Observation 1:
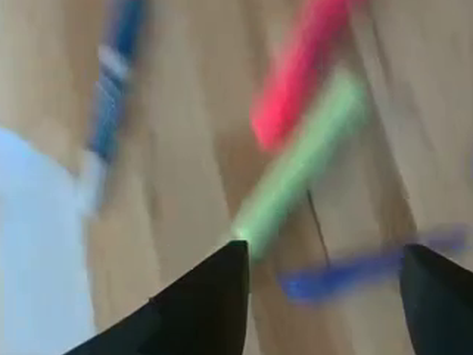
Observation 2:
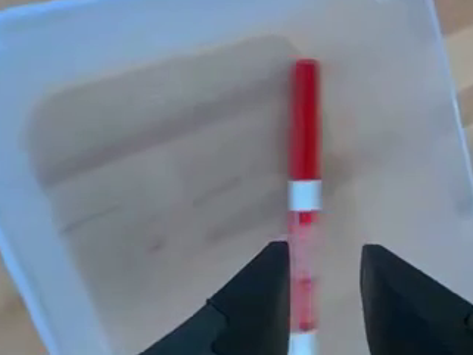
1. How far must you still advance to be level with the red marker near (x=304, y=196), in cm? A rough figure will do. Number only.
7
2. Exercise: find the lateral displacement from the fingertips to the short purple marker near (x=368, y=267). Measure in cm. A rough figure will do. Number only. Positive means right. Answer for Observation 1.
3
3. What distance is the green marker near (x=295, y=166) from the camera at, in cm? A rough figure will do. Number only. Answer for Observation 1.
23
